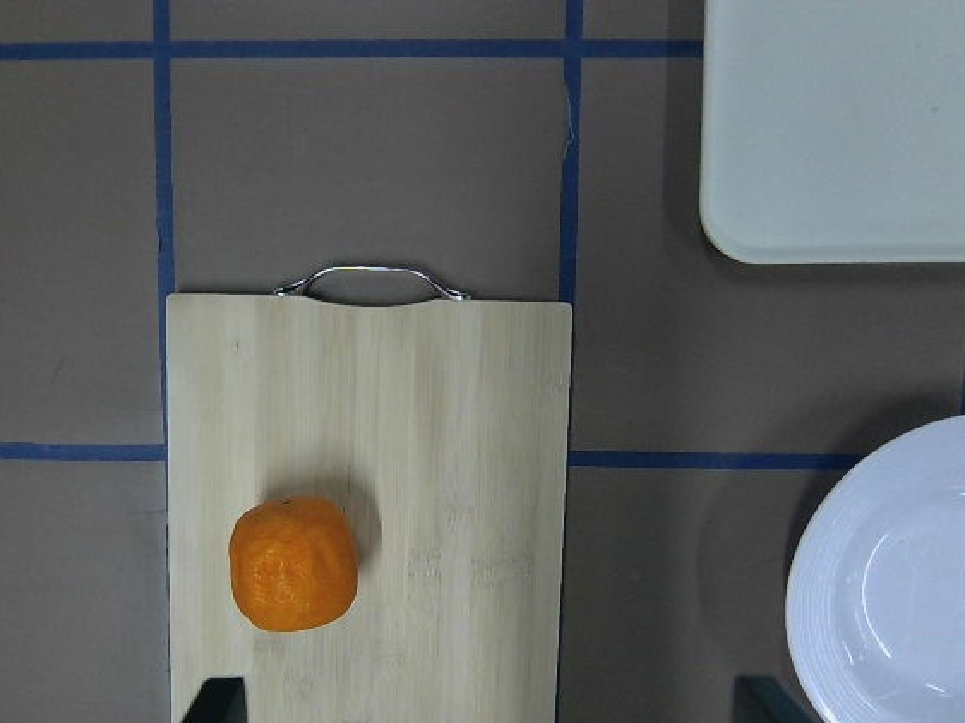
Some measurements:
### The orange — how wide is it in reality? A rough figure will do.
3 in

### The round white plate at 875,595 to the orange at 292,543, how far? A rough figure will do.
14 in

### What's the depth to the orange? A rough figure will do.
17 in

